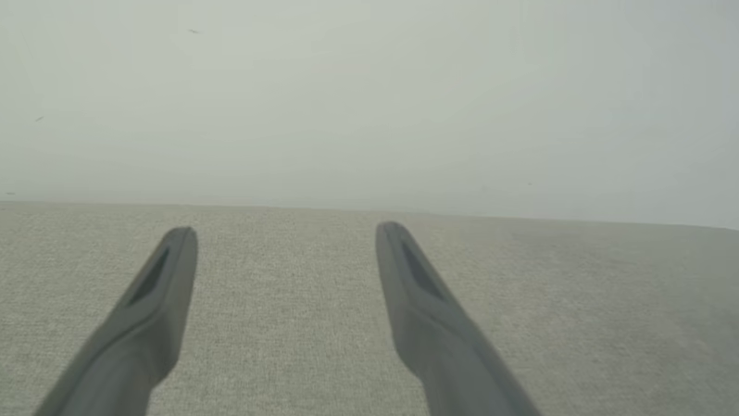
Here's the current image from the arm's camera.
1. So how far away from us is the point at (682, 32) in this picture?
~65.7cm
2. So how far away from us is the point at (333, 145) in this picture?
~63.8cm
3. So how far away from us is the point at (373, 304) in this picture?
~33.8cm
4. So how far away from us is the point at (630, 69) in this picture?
~66.6cm
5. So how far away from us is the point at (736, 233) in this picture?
~62.4cm
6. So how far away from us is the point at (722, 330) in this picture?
~37.7cm
